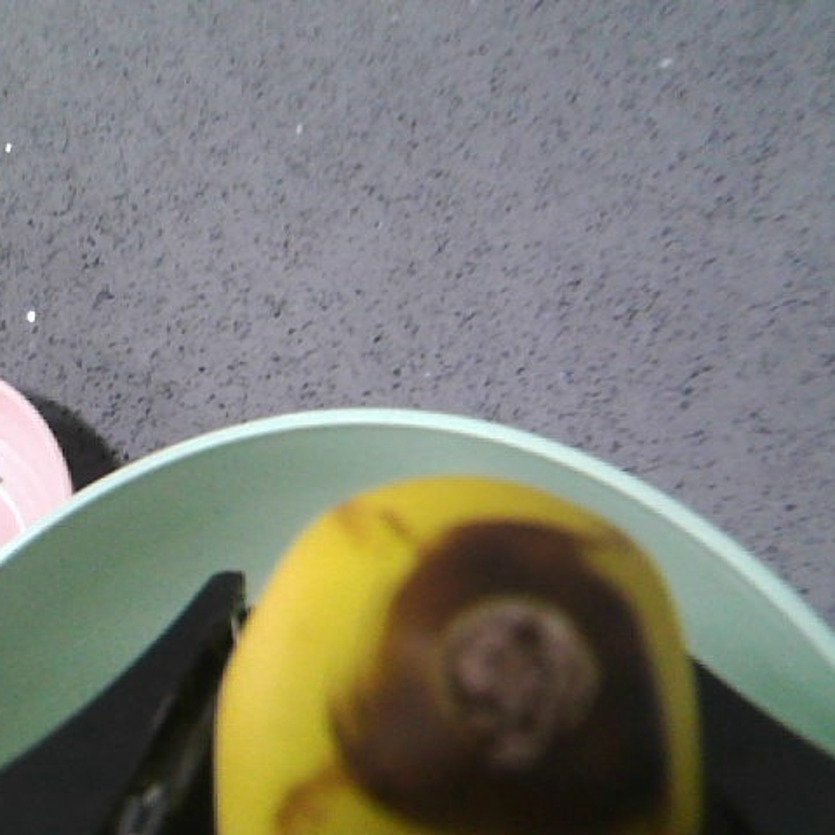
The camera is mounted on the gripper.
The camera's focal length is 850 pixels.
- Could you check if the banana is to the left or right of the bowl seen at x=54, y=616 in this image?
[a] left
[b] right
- [b] right
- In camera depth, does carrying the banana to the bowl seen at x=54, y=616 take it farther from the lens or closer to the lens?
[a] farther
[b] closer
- [a] farther
